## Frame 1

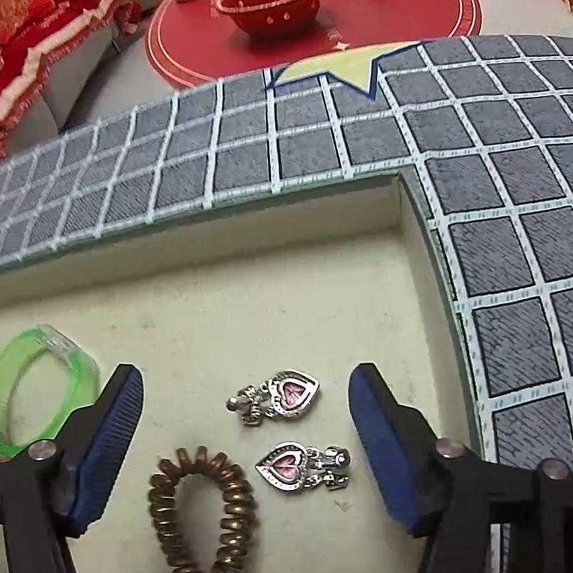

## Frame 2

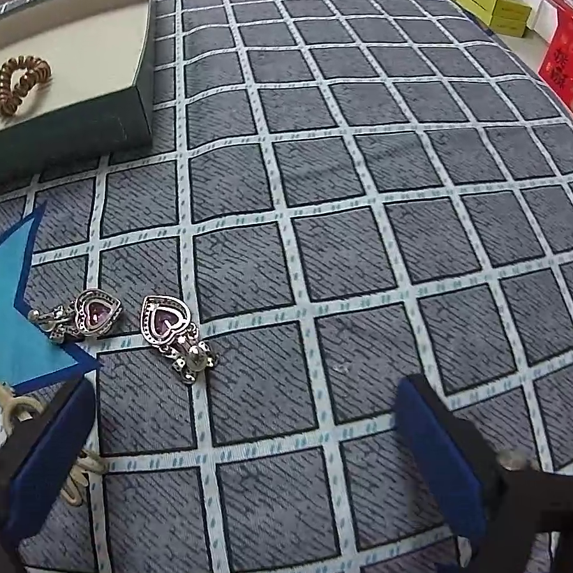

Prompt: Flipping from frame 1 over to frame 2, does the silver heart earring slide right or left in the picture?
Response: left

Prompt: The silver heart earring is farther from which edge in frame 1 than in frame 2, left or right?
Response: left

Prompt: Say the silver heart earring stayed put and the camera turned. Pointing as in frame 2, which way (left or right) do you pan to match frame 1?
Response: left

